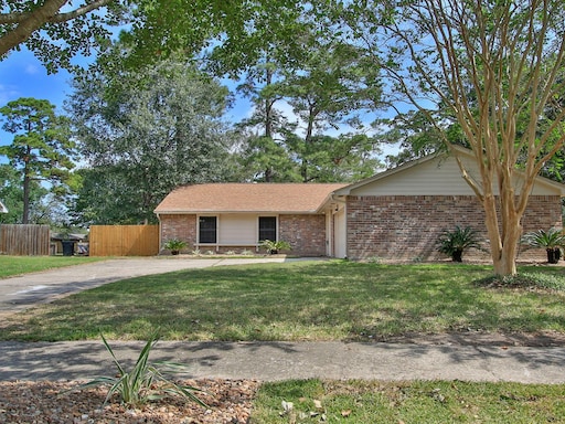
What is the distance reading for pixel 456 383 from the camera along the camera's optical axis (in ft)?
11.1

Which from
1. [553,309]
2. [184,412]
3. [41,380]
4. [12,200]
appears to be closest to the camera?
[184,412]

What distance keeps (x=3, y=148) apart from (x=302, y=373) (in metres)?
34.8

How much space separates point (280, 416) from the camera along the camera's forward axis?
2.87m

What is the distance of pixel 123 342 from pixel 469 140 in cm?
798

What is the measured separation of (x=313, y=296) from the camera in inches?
299

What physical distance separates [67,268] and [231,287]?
8.09 metres

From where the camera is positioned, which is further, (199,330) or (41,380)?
(199,330)

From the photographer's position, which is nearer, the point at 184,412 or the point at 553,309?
the point at 184,412

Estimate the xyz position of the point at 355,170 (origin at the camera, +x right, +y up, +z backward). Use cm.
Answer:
(512, 288, -3086)

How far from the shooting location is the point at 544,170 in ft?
70.1

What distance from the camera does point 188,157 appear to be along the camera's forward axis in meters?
27.1

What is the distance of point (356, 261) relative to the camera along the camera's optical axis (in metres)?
15.6

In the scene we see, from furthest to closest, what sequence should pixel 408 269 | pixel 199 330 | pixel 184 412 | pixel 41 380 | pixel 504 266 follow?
pixel 408 269, pixel 504 266, pixel 199 330, pixel 41 380, pixel 184 412

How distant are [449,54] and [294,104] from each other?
2205 cm

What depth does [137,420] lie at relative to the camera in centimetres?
269

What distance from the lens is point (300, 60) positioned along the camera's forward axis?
6452 millimetres

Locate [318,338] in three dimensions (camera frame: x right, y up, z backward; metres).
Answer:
(0.39, -1.37, -4.81)

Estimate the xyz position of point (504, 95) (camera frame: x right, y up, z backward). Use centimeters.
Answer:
(635, 332, -1250)

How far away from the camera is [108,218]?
2859 cm

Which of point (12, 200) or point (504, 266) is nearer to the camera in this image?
point (504, 266)

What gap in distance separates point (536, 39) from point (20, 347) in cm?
1041

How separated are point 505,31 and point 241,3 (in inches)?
221
